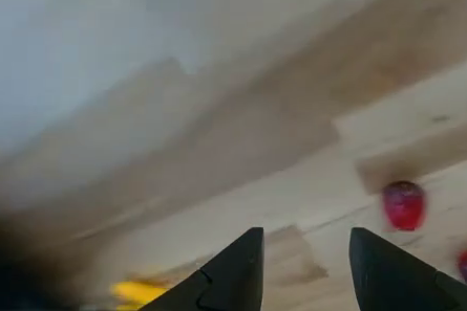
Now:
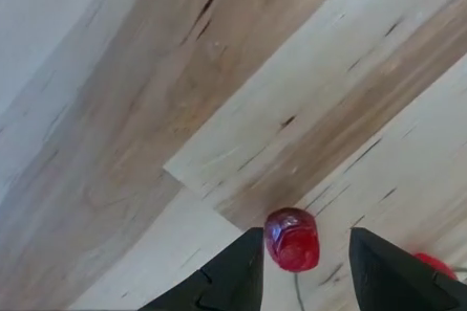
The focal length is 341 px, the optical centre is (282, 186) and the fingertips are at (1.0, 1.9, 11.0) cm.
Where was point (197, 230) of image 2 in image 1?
[333, 175]
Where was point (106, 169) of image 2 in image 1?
[292, 107]
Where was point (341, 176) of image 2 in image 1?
[457, 171]
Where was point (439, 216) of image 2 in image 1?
out of view
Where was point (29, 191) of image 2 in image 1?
[228, 106]
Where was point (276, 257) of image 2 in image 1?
[393, 214]
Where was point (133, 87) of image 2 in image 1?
[344, 56]
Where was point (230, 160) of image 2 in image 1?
[383, 133]
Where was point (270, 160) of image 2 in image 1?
[412, 142]
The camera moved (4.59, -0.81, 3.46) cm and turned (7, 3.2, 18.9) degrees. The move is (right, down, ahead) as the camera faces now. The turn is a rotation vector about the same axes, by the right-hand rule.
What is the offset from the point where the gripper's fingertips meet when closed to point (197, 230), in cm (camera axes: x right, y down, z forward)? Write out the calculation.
In image 1: (333, 175)
Lens distortion: small
Without the rotation = (333, 175) rotated by (-7, -3.2, -18.9) degrees = (315, 203)
Disparity in x = 315 - 197 = 118 px
Pixels from centre = 315 - 282 = 33 px
Depth = (focal length * move right - pixels from centre * move ahead) / disparity = (341 * 4.59 - 33 * 3.46) / 118 = (1565.19 - 114.18) / 118 = 1451.01 / 118 = 12.3 cm
Right of the camera = (x - centre x) * depth / focal length = (197 - 282) * 12.3 / 341 = -3.1 cm
Down from the camera = (y - centre y) * depth / focal length = (230 - 186) * 12.3 / 341 = 1.6 cm
From the fingertips = (right, down, depth) - fingertips = (-3.1, 1.6, 12.3) - (1.0, 1.9, 11.0) = (-4.1, -0.3, 1.3) cm
Would the fingertips close on that exact spot? maybe
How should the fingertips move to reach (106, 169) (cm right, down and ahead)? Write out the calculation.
In image 1: (292, 107)
Lens distortion: small
Without the rotation = (292, 107) rotated by (-7, -3.2, -18.9) degrees = (254, 153)
Disparity in x = 254 - 106 = 148 px
Pixels from centre = 254 - 282 = -28 px
Depth = (focal length * move right - pixels from centre * move ahead) / disparity = (341 * 4.59 - (-28) * 3.46) / 148 = (1565.19 - (-96.88)) / 148 = 1662.07 / 148 = 11.2 cm
Right of the camera = (x - centre x) * depth / focal length = (106 - 282) * 11.2 / 341 = -5.8 cm
Down from the camera = (y - centre y) * depth / focal length = (169 - 186) * 11.2 / 341 = -0.6 cm
From the fingertips = (right, down, depth) - fingertips = (-5.8, -0.6, 11.2) - (1.0, 1.9, 11.0) = (-6.8, -2.5, 0.2) cm
Would the fingertips close on that exact spot? no
